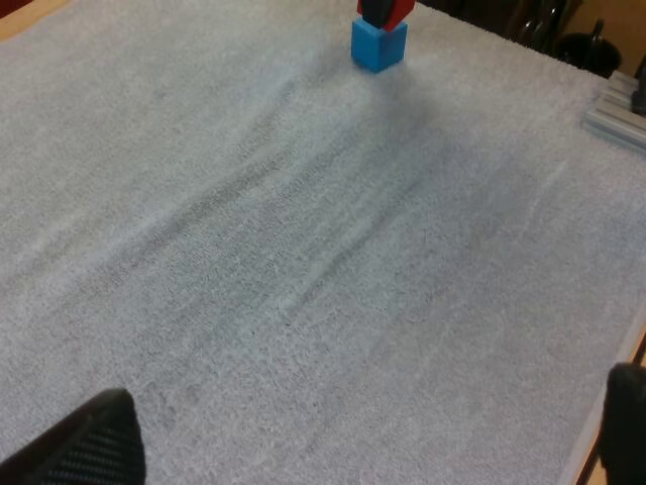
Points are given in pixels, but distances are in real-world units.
The direct distance between point (x=116, y=16) and point (x=621, y=309) works out to 22.9 inches.
In this image, the depth of point (x=351, y=328) is roughly 17.6 inches.
Along the camera's viewing axis, point (x=515, y=170) is 21.5 inches out.
The range from the camera to point (x=271, y=133) is 22.4 inches.
